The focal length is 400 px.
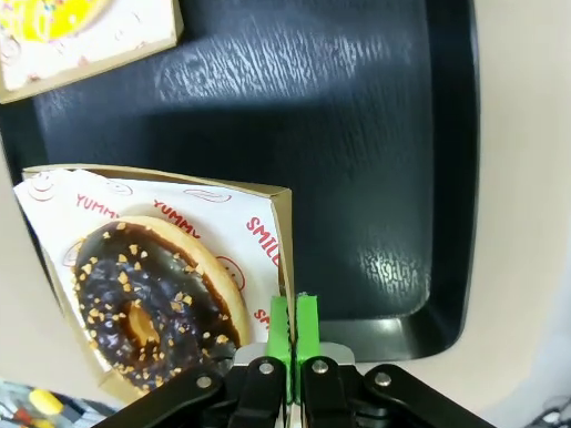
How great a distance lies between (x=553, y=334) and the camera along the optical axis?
124.9cm

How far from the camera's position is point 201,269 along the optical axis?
0.142 m

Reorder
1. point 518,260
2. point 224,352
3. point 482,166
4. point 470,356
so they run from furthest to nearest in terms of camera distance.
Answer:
point 470,356 > point 518,260 > point 482,166 > point 224,352

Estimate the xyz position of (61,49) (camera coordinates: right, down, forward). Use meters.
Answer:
(-0.132, -0.097, 0.197)

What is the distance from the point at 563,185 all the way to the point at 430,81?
11.4cm

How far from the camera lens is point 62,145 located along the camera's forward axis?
239mm

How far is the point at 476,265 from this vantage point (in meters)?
0.244

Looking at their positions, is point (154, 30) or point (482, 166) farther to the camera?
point (482, 166)

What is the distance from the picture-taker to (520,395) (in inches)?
55.19

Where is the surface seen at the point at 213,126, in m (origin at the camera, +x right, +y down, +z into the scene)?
(-0.041, -0.049, 0.222)

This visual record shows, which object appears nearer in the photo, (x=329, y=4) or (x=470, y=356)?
(x=329, y=4)

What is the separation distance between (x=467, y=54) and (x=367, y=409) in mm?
162

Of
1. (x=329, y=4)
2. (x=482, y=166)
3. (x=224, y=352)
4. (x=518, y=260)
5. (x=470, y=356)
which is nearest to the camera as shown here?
(x=224, y=352)

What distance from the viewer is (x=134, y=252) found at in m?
0.143

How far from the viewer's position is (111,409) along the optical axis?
23.64 inches

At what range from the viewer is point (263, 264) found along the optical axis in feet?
0.502

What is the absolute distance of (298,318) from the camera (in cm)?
12.8

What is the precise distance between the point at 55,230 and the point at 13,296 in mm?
224

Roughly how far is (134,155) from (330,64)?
0.425 ft

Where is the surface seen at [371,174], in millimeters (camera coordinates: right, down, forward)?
(49, -22, 223)

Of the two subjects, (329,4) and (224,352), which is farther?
(329,4)

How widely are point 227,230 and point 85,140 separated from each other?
14.7cm

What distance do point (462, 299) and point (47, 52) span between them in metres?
0.291
